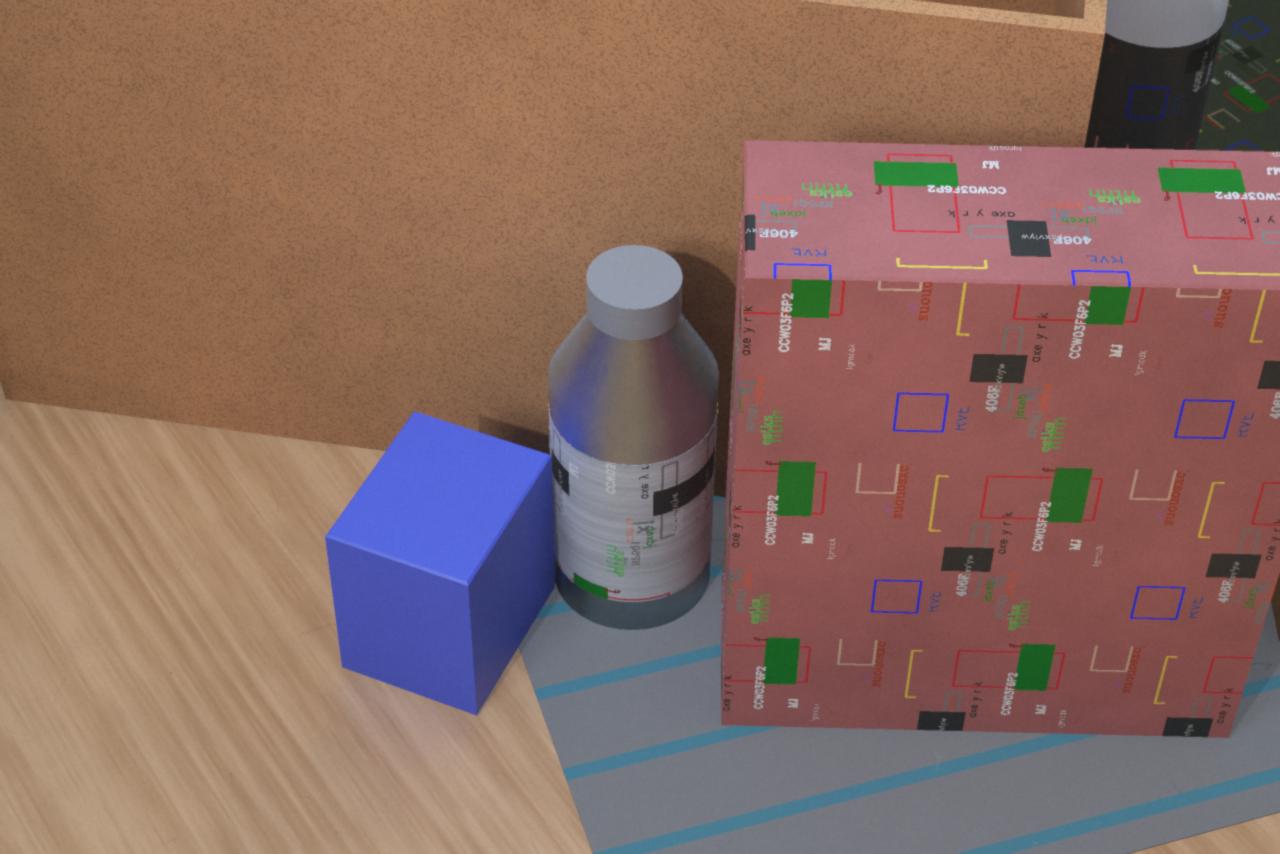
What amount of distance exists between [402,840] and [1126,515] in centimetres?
25.0

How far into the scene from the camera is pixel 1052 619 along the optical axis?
741 mm

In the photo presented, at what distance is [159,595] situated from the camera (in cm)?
82.4

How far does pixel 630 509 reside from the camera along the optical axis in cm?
76.9

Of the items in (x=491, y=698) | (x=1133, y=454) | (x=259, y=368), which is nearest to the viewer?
(x=1133, y=454)

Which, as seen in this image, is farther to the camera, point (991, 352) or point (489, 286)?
point (489, 286)

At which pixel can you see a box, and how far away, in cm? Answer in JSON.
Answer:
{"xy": [443, 561], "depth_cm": 74.5}

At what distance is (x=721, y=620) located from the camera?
2.665 ft

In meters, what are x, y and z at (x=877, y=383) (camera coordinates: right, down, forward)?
(0.068, -0.012, 0.669)

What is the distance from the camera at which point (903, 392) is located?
671mm

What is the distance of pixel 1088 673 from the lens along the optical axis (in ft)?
2.493

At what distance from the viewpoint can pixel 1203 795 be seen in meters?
0.767

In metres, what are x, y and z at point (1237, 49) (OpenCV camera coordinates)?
(0.643, -0.406, 2.532)

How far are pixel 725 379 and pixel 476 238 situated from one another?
0.328 ft

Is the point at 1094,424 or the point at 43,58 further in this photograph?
the point at 43,58

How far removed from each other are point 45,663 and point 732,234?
0.275m

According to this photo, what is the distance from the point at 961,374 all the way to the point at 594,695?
0.197m

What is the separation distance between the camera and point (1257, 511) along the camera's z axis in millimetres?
703
